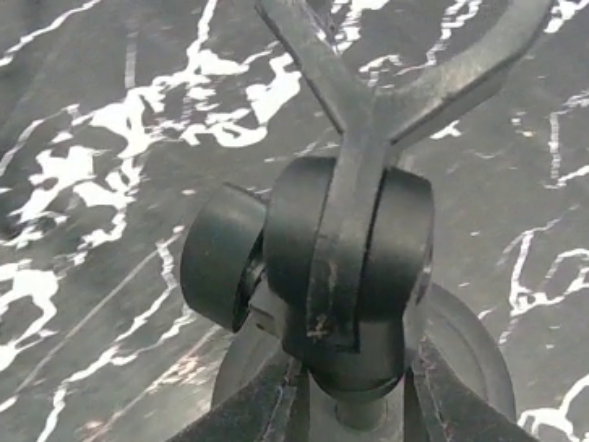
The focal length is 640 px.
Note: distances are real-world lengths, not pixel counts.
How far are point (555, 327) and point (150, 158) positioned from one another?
19.5 cm

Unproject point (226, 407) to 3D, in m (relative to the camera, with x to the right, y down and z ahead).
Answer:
(-0.010, 0.029, 0.098)

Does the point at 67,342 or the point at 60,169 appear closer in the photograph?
the point at 67,342

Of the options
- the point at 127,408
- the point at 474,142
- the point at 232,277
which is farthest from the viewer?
the point at 474,142

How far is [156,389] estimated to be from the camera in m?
0.254

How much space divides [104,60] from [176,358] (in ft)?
0.476

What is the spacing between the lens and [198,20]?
0.323 metres

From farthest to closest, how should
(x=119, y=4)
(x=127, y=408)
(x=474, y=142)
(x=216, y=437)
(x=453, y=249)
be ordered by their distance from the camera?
(x=119, y=4), (x=474, y=142), (x=453, y=249), (x=127, y=408), (x=216, y=437)

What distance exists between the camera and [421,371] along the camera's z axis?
0.113 m

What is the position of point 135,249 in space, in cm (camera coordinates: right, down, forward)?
(-6.6, 1.2, 27.6)

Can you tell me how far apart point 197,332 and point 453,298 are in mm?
107

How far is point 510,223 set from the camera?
0.945 ft

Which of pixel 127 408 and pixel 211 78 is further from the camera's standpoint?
pixel 211 78

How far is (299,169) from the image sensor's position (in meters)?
0.093

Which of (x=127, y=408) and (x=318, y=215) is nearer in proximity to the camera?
(x=318, y=215)

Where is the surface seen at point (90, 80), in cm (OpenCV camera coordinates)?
(-9.3, -6.4, 30.7)

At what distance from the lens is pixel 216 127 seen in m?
0.301

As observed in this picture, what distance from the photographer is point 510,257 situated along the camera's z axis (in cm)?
28.2

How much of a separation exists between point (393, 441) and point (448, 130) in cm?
15.0

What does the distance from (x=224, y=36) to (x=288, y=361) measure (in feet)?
0.766

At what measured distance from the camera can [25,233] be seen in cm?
27.7

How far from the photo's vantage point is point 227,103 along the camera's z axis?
306 millimetres

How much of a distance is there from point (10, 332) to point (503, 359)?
0.198 m
